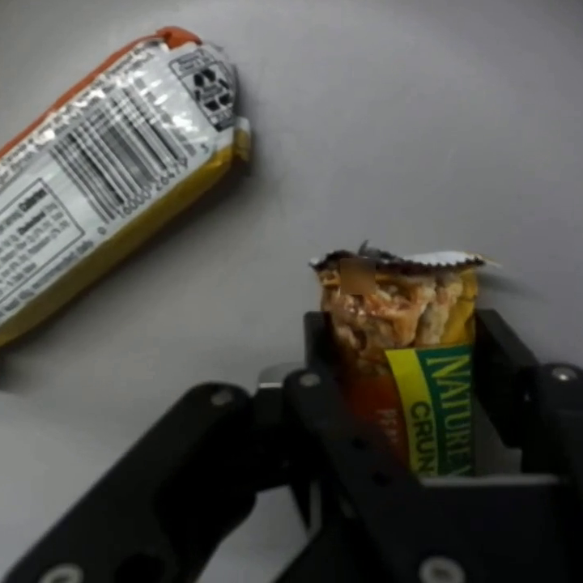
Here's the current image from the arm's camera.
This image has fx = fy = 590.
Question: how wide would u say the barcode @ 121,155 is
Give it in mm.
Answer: 31 mm.

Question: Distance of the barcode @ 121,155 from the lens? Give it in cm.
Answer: 15.7 cm.

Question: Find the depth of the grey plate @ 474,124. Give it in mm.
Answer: 173 mm.

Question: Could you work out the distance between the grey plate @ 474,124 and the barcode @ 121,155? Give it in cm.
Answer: 10.1 cm.

